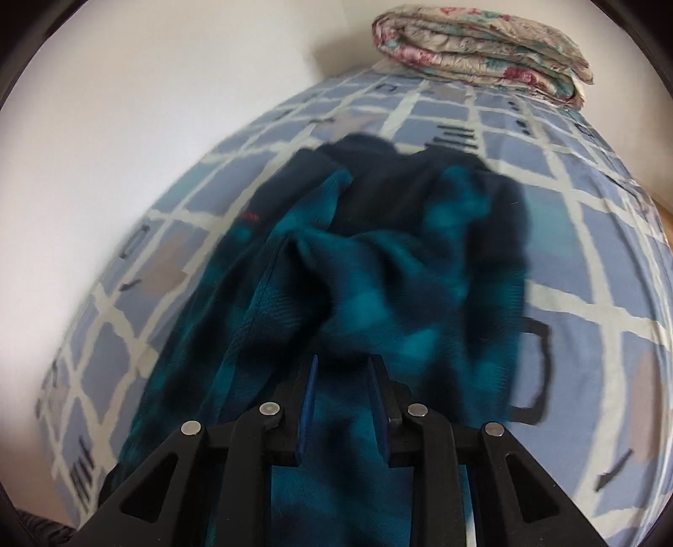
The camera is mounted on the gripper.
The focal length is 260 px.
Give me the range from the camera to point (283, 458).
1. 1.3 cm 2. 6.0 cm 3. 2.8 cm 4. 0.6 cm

2

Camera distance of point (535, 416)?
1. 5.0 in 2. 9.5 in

1

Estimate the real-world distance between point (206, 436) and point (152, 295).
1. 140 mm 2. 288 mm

2

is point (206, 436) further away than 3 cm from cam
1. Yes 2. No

1

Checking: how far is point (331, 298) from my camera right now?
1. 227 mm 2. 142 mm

2

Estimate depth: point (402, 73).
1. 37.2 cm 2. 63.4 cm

2

